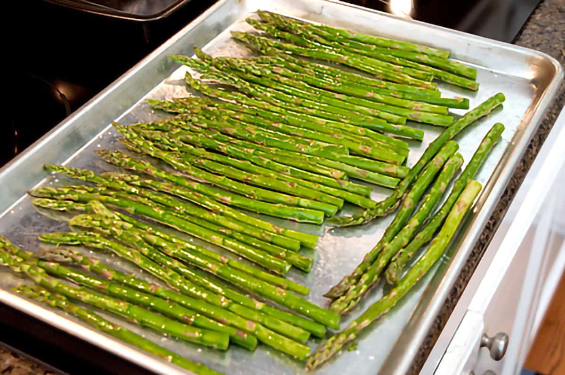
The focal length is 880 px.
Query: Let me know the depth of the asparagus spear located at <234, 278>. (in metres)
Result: 0.591 m.
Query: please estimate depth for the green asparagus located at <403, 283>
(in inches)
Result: 22.8 in.
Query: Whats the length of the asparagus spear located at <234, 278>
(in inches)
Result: 7.4 in.
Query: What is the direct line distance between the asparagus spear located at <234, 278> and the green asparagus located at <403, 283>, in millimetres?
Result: 113 mm.
